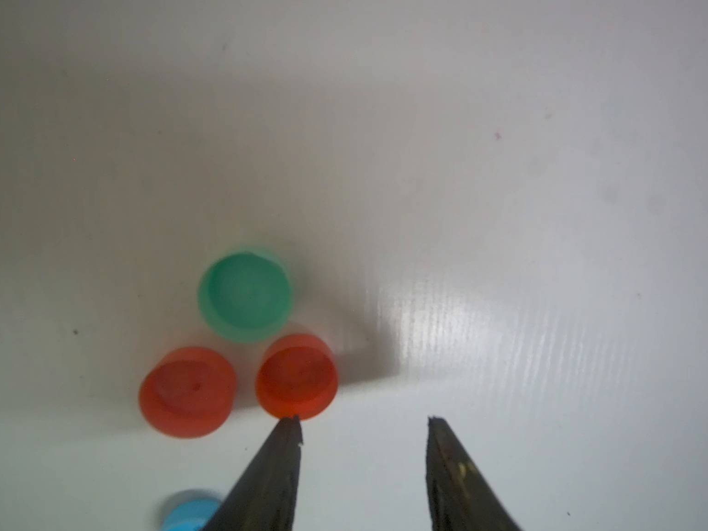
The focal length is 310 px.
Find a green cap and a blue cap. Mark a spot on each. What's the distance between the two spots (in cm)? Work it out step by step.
Green cap: pixel (246, 296), depth ~ 9.5 cm
Blue cap: pixel (187, 516), depth ~ 11.0 cm
Offset in the image plane ~ 8.0 cm
Depth offset = 11.0 - 9.5 = 1.5 cm
Total distance = sqrt(offset in the image plane**2 + depth offset**2) = sqrt(8.0**2 + 1.5**2) = 8.1 cm
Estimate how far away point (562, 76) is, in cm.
9.6
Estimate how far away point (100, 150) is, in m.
0.080
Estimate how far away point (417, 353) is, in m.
0.114
